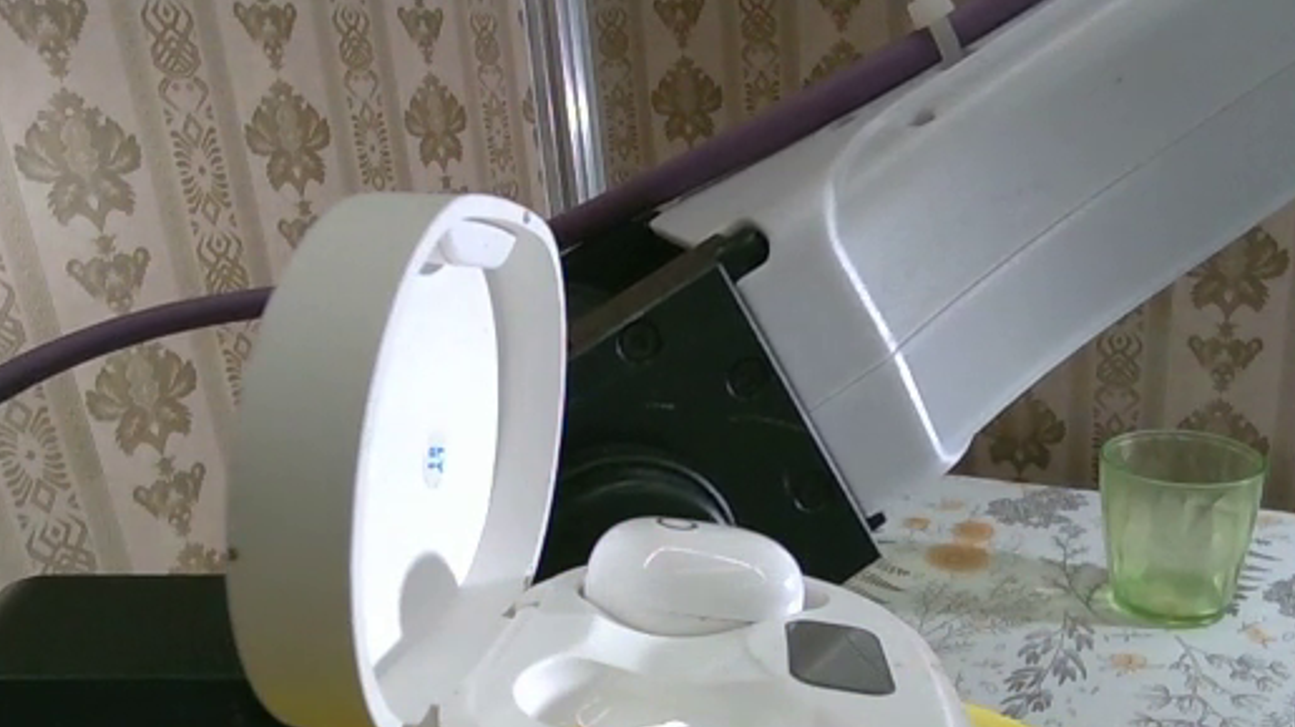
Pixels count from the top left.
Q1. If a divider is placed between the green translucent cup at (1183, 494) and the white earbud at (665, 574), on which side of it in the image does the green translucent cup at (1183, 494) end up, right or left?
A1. Right

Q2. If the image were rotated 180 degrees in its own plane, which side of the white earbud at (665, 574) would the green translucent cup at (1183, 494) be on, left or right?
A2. Left

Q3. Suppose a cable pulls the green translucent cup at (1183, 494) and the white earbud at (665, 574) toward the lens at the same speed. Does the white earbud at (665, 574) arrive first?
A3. Yes

